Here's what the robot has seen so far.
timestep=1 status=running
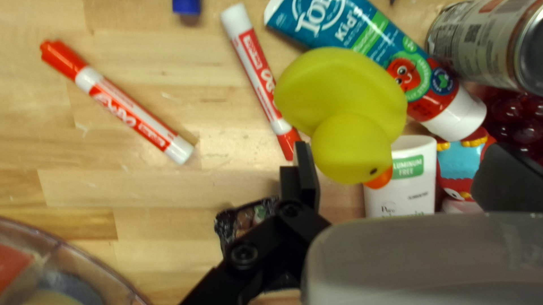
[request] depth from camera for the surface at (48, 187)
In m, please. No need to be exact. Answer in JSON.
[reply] {"estimate_m": 0.25}
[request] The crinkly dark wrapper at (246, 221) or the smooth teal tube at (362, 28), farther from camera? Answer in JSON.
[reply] {"estimate": "crinkly dark wrapper"}
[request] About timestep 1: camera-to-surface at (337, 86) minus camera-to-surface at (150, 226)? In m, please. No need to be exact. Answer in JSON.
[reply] {"estimate_m": -0.09}
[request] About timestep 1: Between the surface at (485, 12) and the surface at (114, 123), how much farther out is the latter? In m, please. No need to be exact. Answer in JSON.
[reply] {"estimate_m": 0.06}
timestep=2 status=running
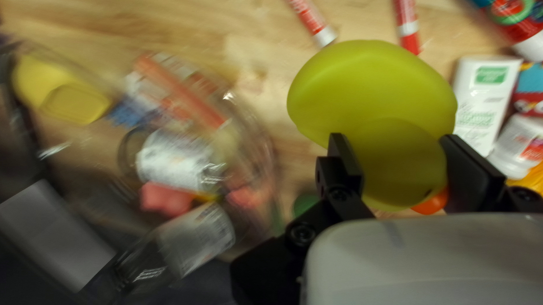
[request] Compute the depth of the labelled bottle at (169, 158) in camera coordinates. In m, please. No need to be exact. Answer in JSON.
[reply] {"estimate_m": 0.35}
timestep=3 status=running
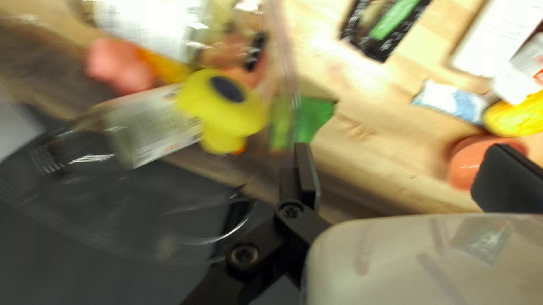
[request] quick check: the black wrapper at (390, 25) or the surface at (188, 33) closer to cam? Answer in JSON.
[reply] {"estimate": "surface at (188, 33)"}
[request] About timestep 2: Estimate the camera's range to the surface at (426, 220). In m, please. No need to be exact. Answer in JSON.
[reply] {"estimate_m": 0.08}
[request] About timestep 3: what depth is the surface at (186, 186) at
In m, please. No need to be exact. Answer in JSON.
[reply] {"estimate_m": 0.54}
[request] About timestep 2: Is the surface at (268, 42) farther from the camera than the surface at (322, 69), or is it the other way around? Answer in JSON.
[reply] {"estimate": "surface at (268, 42)"}
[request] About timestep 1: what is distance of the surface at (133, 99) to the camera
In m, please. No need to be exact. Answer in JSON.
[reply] {"estimate_m": 0.23}
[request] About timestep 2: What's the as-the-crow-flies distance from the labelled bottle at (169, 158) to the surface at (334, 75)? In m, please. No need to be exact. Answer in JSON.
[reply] {"estimate_m": 0.25}
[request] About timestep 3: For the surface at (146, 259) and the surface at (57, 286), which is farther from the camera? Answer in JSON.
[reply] {"estimate": "surface at (146, 259)"}
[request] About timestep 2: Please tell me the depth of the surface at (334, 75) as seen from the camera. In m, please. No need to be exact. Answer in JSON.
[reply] {"estimate_m": 0.16}
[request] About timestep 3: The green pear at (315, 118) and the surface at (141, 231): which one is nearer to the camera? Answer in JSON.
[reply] {"estimate": "green pear at (315, 118)"}
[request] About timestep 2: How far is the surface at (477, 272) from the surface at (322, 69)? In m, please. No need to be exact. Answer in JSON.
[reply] {"estimate_m": 0.12}
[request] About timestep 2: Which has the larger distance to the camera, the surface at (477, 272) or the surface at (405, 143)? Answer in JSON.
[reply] {"estimate": "surface at (405, 143)"}
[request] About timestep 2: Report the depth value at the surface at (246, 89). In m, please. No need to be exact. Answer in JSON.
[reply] {"estimate_m": 0.40}
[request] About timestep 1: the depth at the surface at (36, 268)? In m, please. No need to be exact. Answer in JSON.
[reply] {"estimate_m": 0.28}
